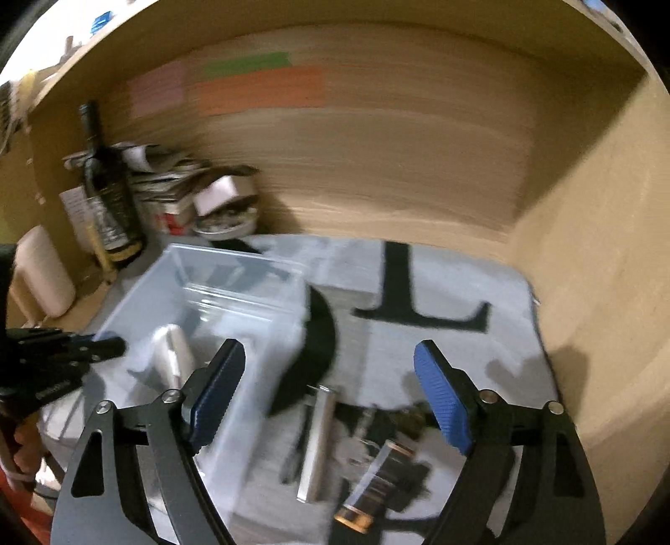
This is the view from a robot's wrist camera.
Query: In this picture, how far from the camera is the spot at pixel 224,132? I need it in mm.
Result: 345 millimetres or so.
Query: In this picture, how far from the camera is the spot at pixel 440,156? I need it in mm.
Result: 315 millimetres or so.
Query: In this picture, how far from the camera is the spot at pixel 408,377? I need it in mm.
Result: 223 millimetres or so.
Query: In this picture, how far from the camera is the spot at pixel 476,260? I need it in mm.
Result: 328 millimetres or so.
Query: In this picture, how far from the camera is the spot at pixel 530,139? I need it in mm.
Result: 250 millimetres or so.
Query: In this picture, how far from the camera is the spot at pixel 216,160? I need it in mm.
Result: 379 millimetres or so.
